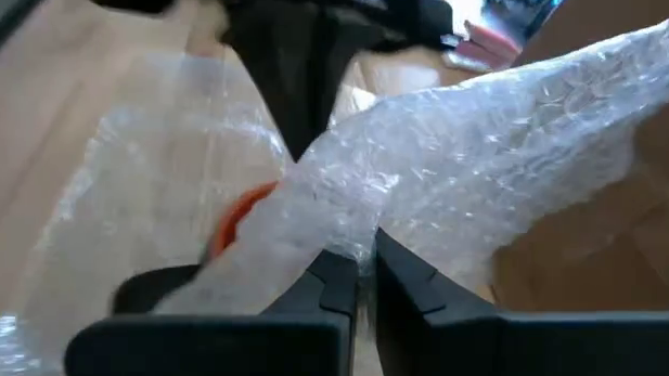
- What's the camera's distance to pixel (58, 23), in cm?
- 36.6 centimetres
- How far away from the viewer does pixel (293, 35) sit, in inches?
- 6.4 inches
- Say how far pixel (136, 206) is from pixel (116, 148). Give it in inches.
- 2.4 inches
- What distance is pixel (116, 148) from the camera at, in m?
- 0.289 metres
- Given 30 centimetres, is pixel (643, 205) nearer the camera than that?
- Yes
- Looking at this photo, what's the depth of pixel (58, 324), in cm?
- 20.3 centimetres
